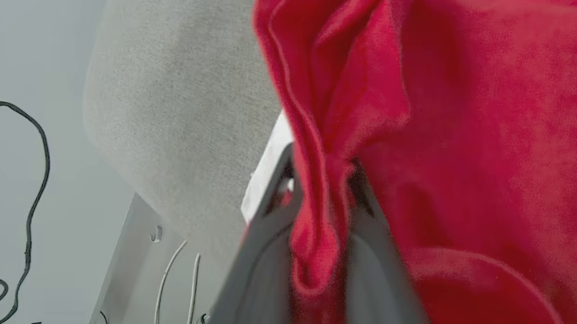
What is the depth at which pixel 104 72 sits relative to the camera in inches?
17.84

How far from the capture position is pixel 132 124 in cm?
38.7

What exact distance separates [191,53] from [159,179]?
0.347 ft

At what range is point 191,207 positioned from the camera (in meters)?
0.315

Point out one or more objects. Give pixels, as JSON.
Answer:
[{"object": "garment", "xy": [576, 124]}]

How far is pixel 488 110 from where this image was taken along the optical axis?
5.18 inches

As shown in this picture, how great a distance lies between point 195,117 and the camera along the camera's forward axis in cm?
31.3

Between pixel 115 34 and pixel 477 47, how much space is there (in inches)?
16.43

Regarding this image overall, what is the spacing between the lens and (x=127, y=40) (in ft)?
1.373

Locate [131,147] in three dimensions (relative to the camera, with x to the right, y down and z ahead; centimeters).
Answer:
(-14.2, -1.4, 38.4)

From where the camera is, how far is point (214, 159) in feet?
0.957

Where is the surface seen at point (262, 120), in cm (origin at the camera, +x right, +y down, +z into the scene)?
(-1.6, -2.6, 25.3)

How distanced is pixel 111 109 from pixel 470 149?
0.377 metres

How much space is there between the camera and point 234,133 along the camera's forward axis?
0.903 feet

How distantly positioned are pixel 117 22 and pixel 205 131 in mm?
235
